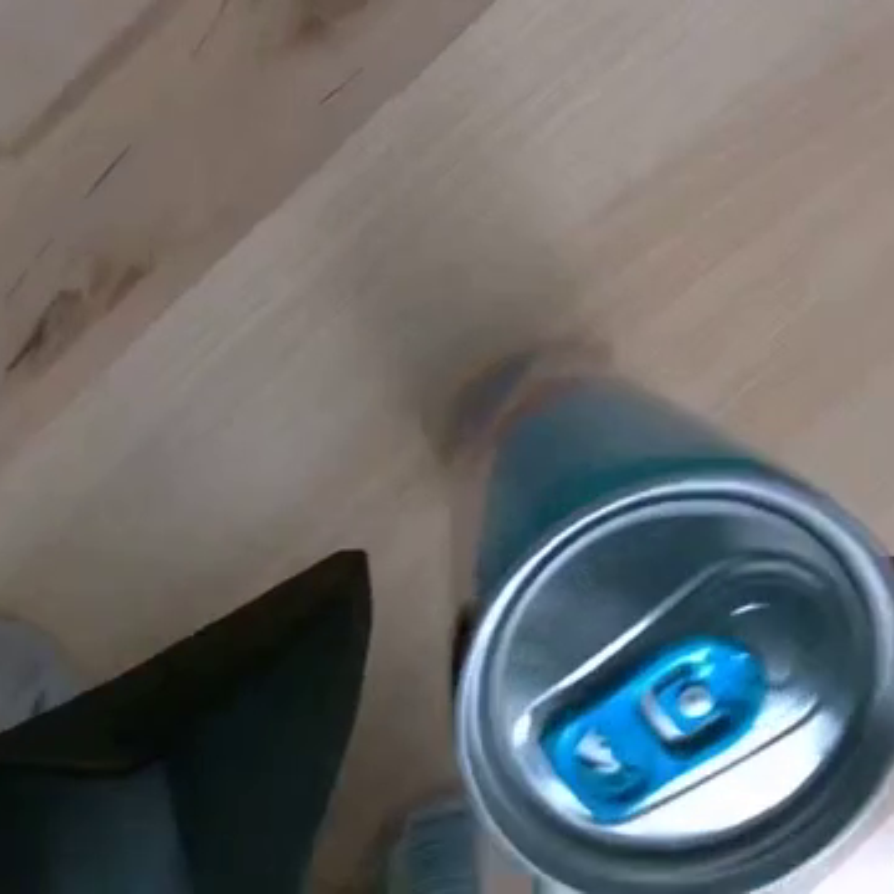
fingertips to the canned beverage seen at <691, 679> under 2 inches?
yes
